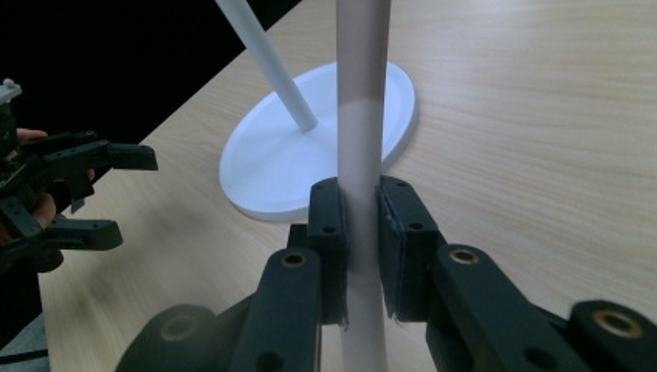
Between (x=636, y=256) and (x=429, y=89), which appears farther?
(x=429, y=89)

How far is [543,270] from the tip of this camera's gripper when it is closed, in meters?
0.127

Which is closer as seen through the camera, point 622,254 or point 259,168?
point 622,254

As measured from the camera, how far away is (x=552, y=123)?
229 millimetres

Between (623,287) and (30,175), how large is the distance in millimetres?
380

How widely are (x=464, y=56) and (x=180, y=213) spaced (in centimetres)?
32.1

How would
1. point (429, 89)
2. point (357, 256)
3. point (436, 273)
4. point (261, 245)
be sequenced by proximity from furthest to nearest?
1. point (429, 89)
2. point (261, 245)
3. point (357, 256)
4. point (436, 273)

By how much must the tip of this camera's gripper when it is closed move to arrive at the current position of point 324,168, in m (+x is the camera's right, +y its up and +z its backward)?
(-0.012, 0.021, -0.171)

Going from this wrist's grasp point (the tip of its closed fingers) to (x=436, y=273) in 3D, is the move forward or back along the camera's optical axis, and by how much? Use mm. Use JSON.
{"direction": "back", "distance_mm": 41}

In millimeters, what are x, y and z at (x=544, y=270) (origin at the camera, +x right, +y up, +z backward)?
(113, -44, -174)

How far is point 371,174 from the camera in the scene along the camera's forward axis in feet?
0.310

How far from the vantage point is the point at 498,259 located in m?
0.187

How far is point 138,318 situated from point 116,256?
0.104 meters

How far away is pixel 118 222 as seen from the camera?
0.395m

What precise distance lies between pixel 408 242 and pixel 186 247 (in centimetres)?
28.3

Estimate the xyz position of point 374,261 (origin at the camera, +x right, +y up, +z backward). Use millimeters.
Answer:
(13, -22, -98)

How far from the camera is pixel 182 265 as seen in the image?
0.975ft

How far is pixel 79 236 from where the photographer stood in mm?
218

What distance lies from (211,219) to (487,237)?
0.240 m

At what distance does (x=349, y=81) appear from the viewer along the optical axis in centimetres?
8.7

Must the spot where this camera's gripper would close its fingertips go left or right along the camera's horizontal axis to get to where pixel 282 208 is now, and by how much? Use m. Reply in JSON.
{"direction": "left", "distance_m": 0.045}

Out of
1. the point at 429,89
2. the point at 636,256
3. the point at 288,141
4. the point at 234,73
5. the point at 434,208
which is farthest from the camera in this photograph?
the point at 234,73

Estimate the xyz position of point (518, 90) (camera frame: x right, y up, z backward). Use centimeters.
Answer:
(14.8, 7.4, -26.0)

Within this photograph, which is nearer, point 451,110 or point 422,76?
point 451,110

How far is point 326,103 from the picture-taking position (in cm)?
34.5

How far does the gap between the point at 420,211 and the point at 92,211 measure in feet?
1.616

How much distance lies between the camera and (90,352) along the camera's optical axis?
10.91 inches
